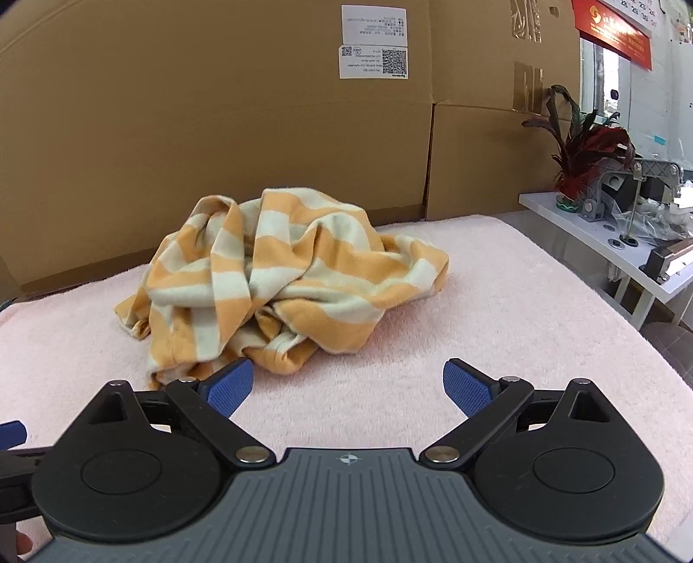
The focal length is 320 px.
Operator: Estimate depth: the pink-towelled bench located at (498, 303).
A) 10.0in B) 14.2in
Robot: A) 10.0in
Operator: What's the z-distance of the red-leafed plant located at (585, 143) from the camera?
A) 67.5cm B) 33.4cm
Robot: B) 33.4cm
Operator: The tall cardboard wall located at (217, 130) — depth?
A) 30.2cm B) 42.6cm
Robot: A) 30.2cm
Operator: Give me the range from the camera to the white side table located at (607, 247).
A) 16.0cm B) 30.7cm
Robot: B) 30.7cm
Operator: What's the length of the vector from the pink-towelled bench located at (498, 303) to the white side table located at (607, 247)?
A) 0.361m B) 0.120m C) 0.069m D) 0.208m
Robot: D) 0.208m
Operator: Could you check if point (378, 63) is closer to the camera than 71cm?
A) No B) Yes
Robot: B) Yes
